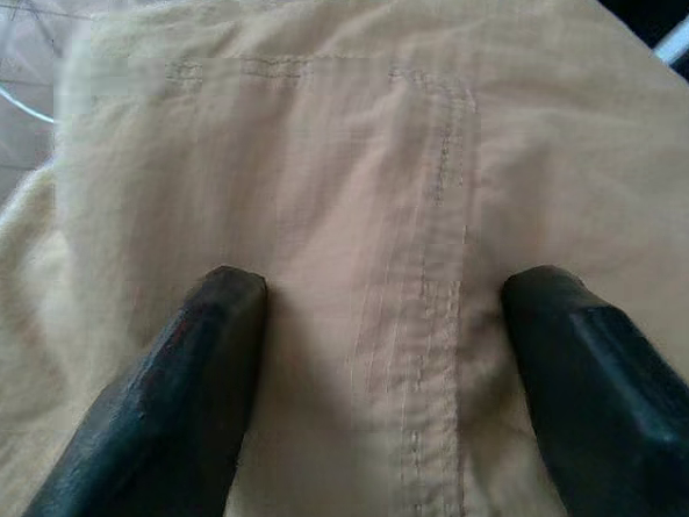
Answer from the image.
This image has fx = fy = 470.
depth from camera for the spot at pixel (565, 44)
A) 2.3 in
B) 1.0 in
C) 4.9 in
C
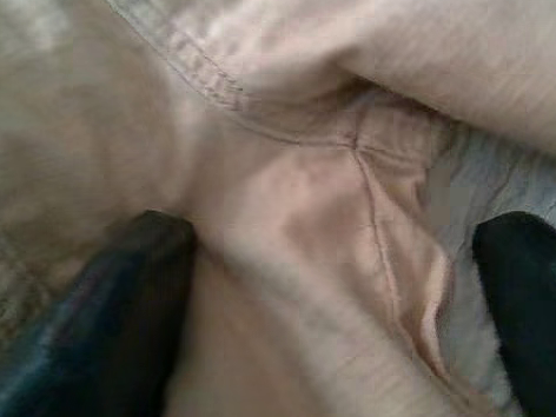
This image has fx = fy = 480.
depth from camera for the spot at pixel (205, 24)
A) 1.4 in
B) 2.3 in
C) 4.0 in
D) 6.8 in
C
